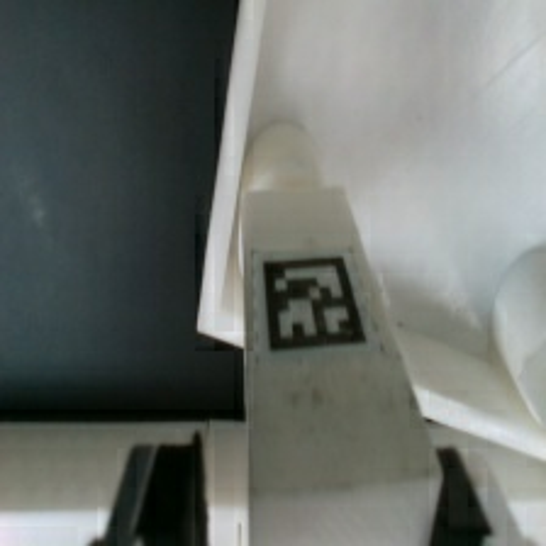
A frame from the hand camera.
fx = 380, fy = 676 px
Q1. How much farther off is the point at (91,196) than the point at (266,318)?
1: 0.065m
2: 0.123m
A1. 1: 0.065m

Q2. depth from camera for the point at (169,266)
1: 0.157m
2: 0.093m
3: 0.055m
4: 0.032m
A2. 1: 0.157m

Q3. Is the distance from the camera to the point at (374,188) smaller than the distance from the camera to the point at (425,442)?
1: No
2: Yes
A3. 1: No

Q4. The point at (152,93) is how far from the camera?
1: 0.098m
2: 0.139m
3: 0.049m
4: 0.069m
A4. 2: 0.139m

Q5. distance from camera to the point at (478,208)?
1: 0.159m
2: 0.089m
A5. 1: 0.159m

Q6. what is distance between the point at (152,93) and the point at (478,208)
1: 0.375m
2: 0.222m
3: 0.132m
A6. 3: 0.132m

